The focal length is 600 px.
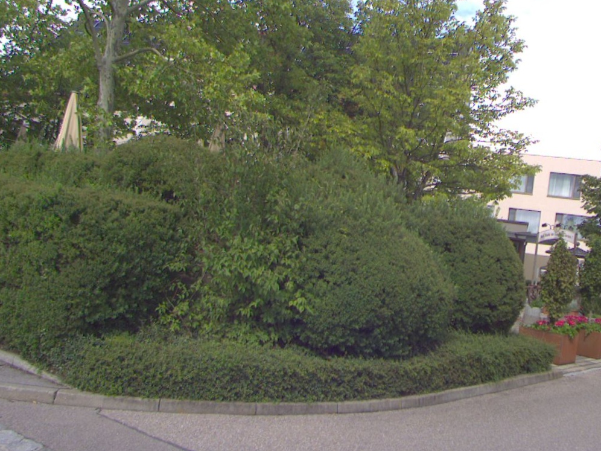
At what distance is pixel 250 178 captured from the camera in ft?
17.8

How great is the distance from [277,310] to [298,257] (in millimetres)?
505

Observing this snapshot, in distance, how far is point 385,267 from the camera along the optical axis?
5530 millimetres

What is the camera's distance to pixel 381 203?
236 inches

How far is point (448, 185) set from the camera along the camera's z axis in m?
16.4

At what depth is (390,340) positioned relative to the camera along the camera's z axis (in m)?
5.82

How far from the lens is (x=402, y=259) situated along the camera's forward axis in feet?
18.6

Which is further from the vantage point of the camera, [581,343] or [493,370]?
[581,343]

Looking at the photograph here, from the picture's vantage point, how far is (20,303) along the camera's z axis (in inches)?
209

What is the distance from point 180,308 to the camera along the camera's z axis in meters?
6.17

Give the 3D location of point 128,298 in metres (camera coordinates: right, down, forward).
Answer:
(-1.49, 0.62, 5.47)

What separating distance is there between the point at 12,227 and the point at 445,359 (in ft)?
14.3

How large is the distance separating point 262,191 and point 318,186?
0.87 m

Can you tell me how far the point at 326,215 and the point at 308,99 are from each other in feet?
3.57

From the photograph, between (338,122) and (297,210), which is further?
(338,122)

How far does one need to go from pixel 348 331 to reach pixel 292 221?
1143mm

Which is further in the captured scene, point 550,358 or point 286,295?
point 550,358

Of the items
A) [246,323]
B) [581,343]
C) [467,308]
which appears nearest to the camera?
[246,323]

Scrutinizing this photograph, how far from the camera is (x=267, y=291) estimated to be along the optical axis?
5295mm

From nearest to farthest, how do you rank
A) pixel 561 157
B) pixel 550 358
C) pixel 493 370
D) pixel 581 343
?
pixel 493 370
pixel 550 358
pixel 581 343
pixel 561 157

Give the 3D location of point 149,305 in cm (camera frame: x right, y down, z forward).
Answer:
(-136, 71, 565)

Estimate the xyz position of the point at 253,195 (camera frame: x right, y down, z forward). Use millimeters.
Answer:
(-419, -265, 5654)

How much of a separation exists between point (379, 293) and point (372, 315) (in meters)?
0.21
